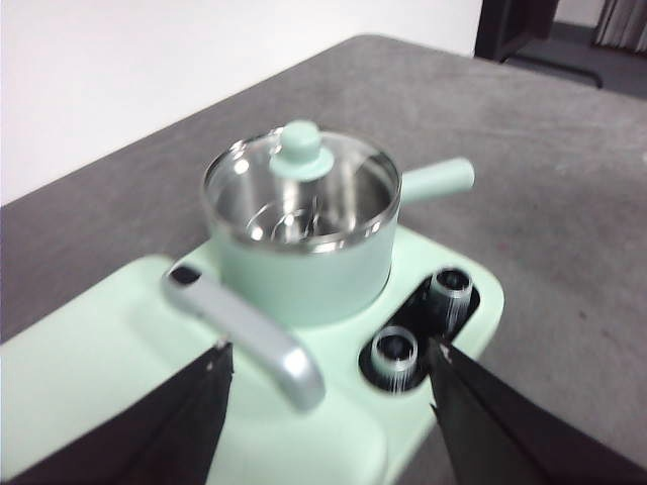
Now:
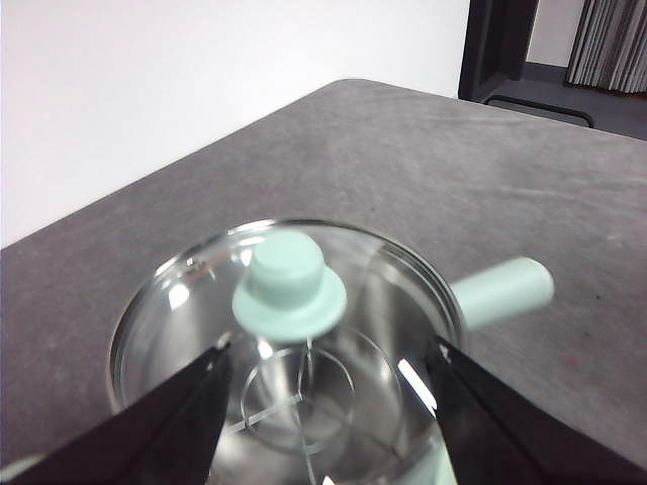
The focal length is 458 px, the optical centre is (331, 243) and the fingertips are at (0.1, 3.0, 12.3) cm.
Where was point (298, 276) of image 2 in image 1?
[306, 143]
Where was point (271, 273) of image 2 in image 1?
[290, 140]
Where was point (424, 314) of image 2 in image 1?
[382, 183]
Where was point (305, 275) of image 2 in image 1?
[310, 142]
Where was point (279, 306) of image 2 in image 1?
[294, 163]
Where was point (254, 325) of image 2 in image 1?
[280, 172]
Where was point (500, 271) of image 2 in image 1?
[440, 167]
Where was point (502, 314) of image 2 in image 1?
[439, 194]
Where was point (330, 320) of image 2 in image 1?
[322, 171]
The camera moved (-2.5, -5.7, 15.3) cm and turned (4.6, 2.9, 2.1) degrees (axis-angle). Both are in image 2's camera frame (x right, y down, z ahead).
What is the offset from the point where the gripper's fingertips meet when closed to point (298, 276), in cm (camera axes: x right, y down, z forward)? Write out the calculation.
In image 1: (306, 143)
Lens distortion: small
Without the rotation = (306, 143) rotated by (-4.6, -2.9, -2.1) degrees = (280, 182)
Shift in y = 182 - 276 = -94 px
Pixels from centre = 182 - 243 = -61 px
Depth = (focal length * move down - pixels from centre * move ahead) / shift = (458 * (-5.7) - (-61) * 15.3) / (-94) = (-2610.6 - (-933.3)) / (-94) = -1677.3 / (-94) = 17.8 cm
Right of the camera = (x - centre x) * depth / focal length = (298 - 331) * 17.8 / 458 = -1.3 cm
Down from the camera = (y - centre y) * depth / focal length = (276 - 243) * 17.8 / 458 = 1.3 cm
Offset = (right, down, depth) - fingertips = (-1.3, 1.3, 17.8) - (0.1, 3.0, 12.3) = (-1.4, -1.7, 5.5) cm
Would the fingertips close on that exact spot? no
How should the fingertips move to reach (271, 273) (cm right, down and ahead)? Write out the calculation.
In image 1: (290, 140)
Lens distortion: small
Without the rotation = (290, 140) rotated by (-4.6, -2.9, -2.1) degrees = (264, 179)
Shift in y = 179 - 273 = -94 px
Pixels from centre = 179 - 243 = -64 px
Depth = (focal length * move down - pixels from centre * move ahead) / shift = (458 * (-5.7) - (-64) * 15.3) / (-94) = (-2610.6 - (-979.2)) / (-94) = -1631.4 / (-94) = 17.4 cm
Right of the camera = (x - centre x) * depth / focal length = (271 - 331) * 17.4 / 458 = -2.3 cm
Down from the camera = (y - centre y) * depth / focal length = (273 - 243) * 17.4 / 458 = 1.1 cm
Offset = (right, down, depth) - fingertips = (-2.3, 1.1, 17.4) - (0.1, 3.0, 12.3) = (-2.4, -1.9, 5.1) cm
Would the fingertips close on that exact spot? no
